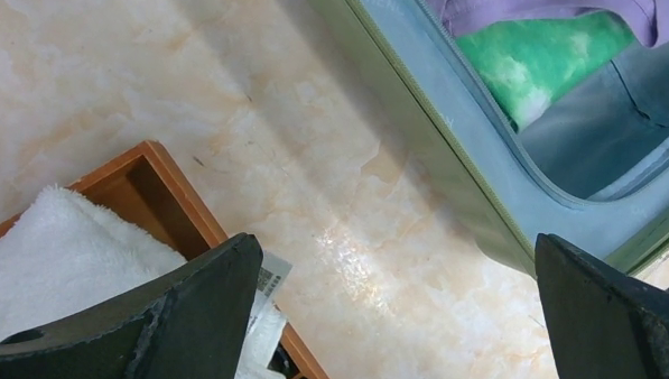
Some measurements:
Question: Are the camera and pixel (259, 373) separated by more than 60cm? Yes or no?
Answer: No.

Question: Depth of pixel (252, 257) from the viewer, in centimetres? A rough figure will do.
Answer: ~15cm.

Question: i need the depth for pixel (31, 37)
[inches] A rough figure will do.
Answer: ~13in.

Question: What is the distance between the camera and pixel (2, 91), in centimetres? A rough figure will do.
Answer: ~33cm.

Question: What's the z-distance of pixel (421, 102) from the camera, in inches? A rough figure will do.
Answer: ~10in.

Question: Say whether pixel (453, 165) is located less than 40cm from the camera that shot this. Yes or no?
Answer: Yes.

